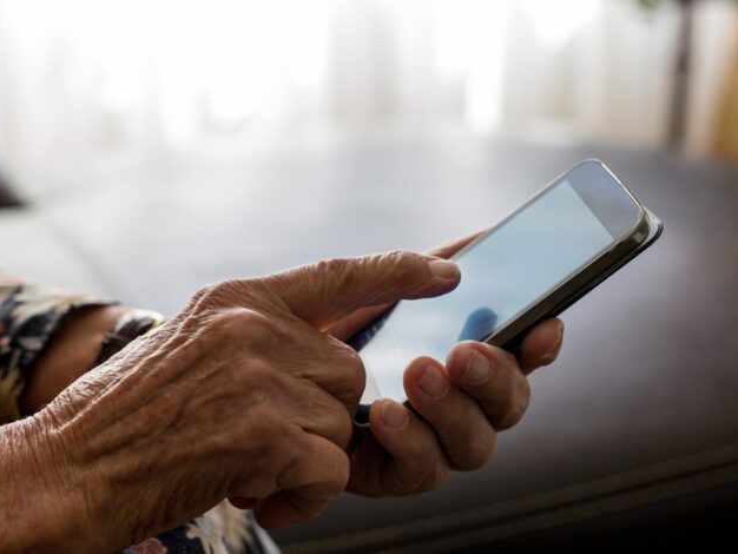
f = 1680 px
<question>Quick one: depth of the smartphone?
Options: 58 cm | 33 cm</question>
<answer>58 cm</answer>
